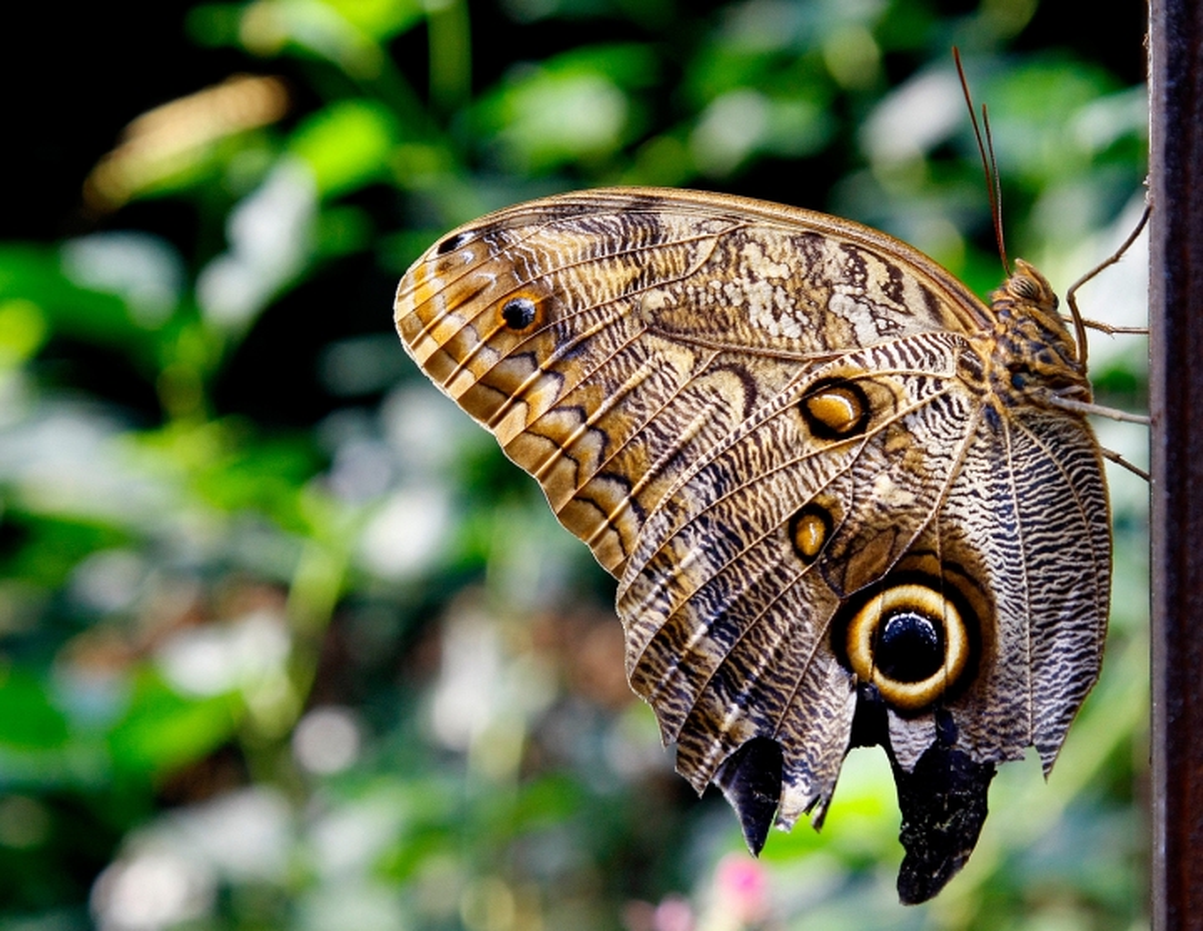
- the owl butterfly at (797,485) depth (from camera): 222 mm.
